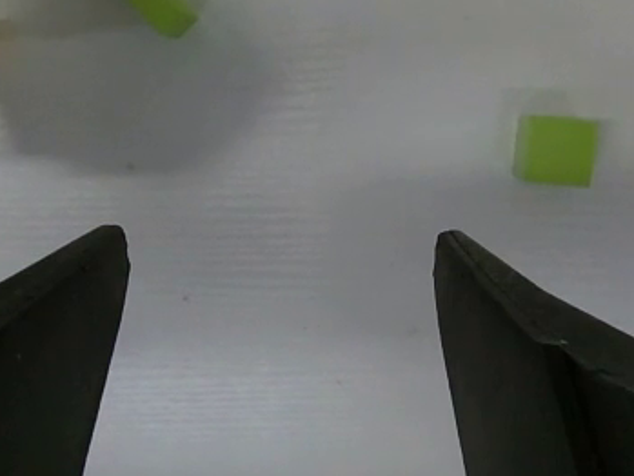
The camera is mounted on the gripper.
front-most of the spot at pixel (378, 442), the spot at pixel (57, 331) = spot at pixel (57, 331)
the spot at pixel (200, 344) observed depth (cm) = 32.3
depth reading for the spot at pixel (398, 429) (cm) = 32.0
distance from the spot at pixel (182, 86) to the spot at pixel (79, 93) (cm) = 4.7
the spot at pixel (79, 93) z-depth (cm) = 30.7
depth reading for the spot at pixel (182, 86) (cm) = 30.2
